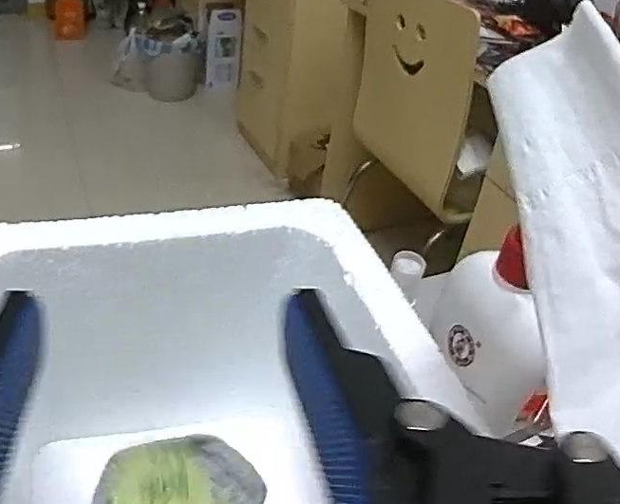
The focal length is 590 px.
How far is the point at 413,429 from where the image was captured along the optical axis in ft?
0.269

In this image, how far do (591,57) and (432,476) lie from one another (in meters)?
0.086

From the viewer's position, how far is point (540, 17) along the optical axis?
120.7 centimetres

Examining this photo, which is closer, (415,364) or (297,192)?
(415,364)

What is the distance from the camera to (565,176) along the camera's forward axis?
11.2 centimetres

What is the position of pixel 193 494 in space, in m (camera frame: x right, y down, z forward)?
(-0.039, 0.095, 0.209)

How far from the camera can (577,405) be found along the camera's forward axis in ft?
0.347

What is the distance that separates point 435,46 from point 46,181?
1.335 meters

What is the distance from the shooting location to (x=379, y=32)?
119.8 cm

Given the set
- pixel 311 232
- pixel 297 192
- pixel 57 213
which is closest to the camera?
pixel 311 232

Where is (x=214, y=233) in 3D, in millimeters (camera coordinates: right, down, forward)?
(-39, -7, 238)

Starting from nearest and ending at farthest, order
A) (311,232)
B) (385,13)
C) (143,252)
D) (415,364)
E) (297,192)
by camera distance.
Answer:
1. (415,364)
2. (143,252)
3. (311,232)
4. (385,13)
5. (297,192)

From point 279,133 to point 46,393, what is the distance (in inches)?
66.99

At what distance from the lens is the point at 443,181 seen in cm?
114.8

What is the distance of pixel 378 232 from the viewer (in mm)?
1809

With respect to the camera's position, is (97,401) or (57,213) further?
(57,213)

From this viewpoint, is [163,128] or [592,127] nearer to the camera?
[592,127]

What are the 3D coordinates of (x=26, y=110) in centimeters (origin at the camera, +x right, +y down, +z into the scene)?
(-114.7, -56.4, 212.8)

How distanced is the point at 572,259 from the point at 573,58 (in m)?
0.041

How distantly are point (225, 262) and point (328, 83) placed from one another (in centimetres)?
164.1

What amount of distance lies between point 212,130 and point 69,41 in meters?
1.237

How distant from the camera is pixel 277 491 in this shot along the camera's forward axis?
0.943ft

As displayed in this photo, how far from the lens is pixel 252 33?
1913mm
